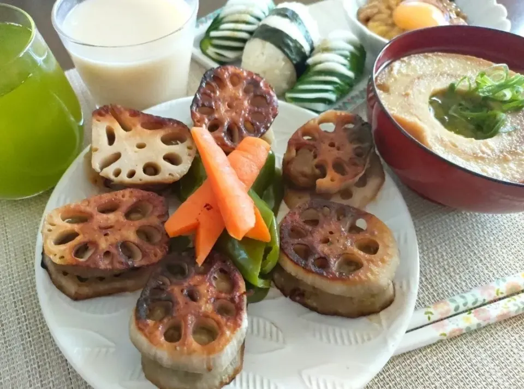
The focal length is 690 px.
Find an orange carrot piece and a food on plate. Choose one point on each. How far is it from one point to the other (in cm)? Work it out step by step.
Orange carrot piece: pixel (207, 204), depth ≈ 34.0 cm
Food on plate: pixel (104, 242), depth ≈ 32.9 cm
Offset across the image ≈ 5.2 cm
Depth offset = 34.0 - 32.9 = 1.1 cm
Distance = sqrt(offset across the image^2 + depth offset^2) = sqrt(5.2^2 + 1.1^2) = 5.3 cm
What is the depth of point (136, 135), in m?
0.373
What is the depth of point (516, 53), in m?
0.416
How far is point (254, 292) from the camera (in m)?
0.333
